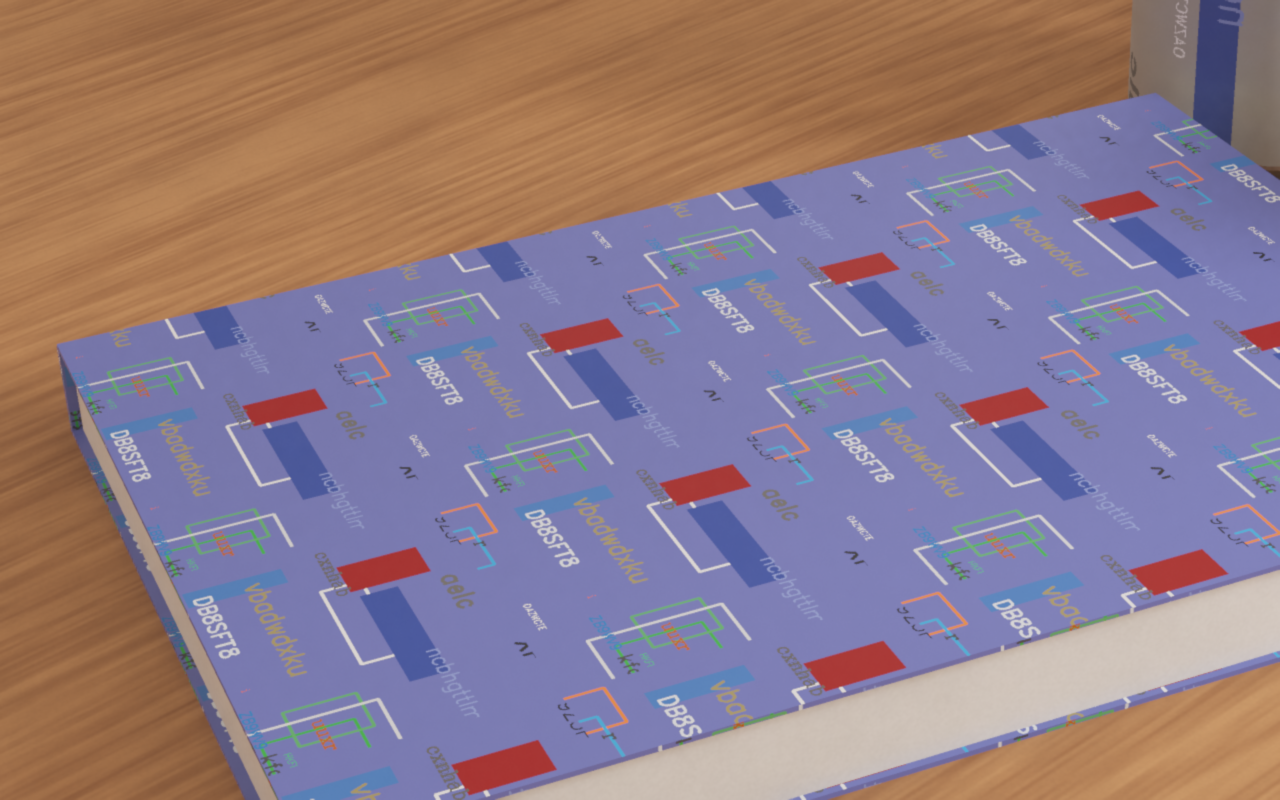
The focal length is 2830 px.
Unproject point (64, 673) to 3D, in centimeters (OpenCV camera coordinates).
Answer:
(-9.6, 4.6, 47.3)

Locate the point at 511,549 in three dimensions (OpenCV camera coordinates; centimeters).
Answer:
(-2.1, 2.5, 46.4)

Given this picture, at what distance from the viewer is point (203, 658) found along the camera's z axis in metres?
0.462

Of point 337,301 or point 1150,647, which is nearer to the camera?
point 1150,647

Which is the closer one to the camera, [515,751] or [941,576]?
[515,751]

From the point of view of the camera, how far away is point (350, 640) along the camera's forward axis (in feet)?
1.456

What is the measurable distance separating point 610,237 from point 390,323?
5.2 cm

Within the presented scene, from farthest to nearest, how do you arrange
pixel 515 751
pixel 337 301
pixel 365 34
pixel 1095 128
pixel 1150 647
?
pixel 365 34 > pixel 1095 128 > pixel 337 301 > pixel 1150 647 > pixel 515 751

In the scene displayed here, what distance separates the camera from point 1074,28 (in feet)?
2.237

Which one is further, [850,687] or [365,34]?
[365,34]

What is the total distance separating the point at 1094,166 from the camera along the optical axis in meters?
0.574

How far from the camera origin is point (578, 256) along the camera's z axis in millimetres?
551

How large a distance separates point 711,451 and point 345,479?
0.063 metres

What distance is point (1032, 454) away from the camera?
48.2 centimetres

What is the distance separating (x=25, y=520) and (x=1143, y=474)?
200 millimetres

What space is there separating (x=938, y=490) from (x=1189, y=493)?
41 millimetres

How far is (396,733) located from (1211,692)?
13.2cm

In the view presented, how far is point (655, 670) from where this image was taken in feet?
1.422

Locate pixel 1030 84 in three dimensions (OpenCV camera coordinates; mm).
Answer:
(90, -73, 656)

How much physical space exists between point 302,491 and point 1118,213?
6.95 inches

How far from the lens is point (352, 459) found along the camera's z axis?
1.608ft

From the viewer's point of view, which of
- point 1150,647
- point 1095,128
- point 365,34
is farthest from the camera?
point 365,34

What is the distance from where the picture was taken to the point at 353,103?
2.176ft
